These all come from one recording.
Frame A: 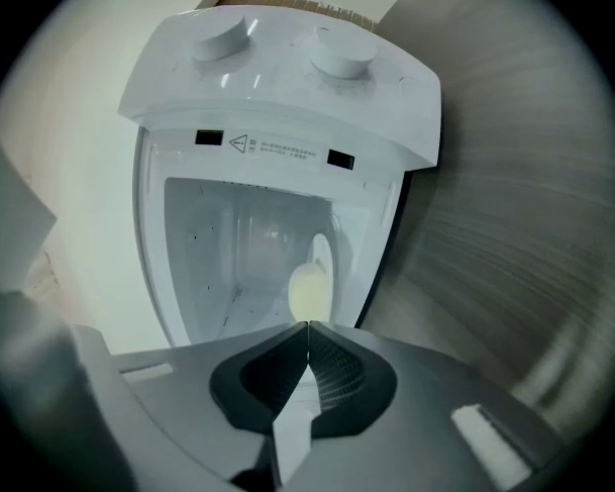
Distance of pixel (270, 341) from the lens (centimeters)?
7.3 centimetres.
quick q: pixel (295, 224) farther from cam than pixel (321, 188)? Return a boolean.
True
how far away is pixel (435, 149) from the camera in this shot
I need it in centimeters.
8.6 centimetres.
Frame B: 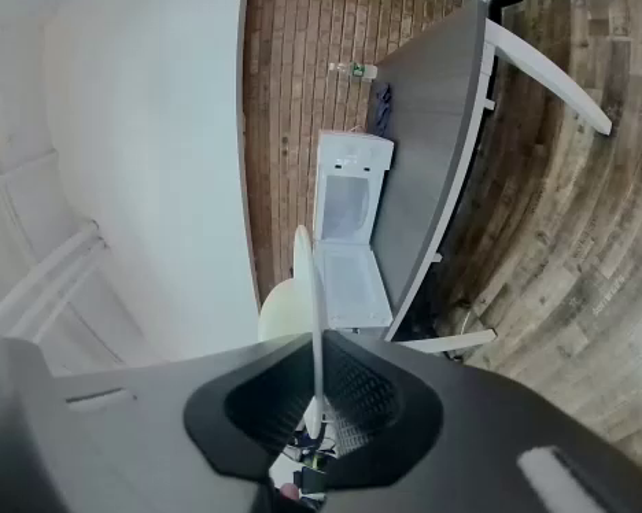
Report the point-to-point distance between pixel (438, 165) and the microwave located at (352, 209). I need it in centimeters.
47.2 centimetres.
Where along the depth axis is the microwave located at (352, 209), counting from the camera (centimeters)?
86.3 centimetres.
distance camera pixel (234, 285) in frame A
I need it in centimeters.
39.6 centimetres.
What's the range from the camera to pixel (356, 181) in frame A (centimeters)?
11.8 centimetres.
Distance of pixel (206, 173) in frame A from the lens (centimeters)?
9.9 centimetres.
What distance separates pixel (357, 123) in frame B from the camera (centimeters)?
99.1 centimetres.
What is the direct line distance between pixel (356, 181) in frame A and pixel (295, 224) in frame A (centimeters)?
28.2 centimetres.
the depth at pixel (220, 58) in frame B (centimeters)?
65.9 centimetres.
